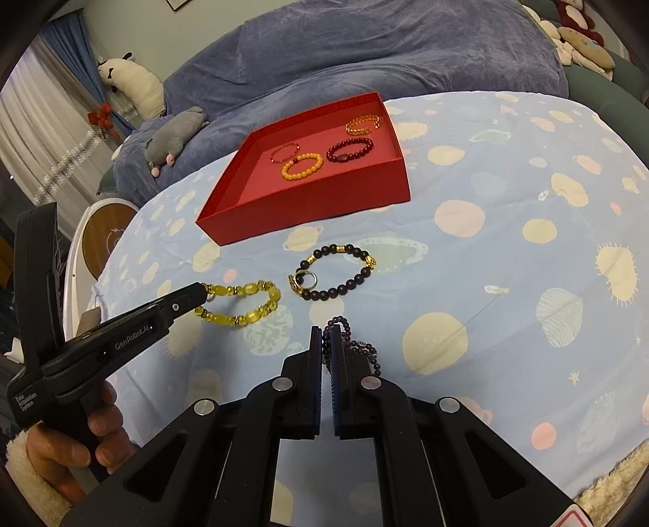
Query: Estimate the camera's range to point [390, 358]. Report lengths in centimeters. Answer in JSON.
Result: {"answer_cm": 15.9}
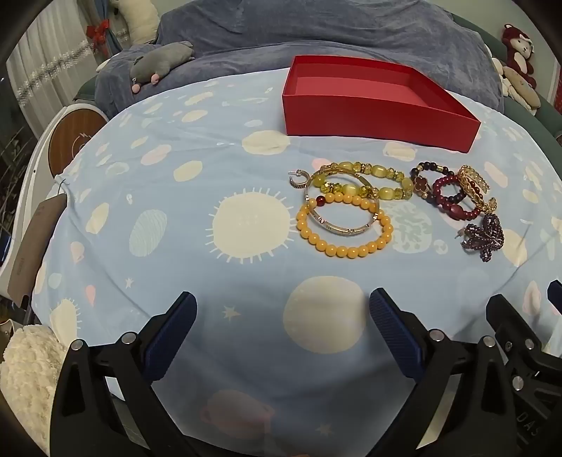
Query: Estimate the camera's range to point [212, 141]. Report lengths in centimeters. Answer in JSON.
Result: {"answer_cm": 23.4}
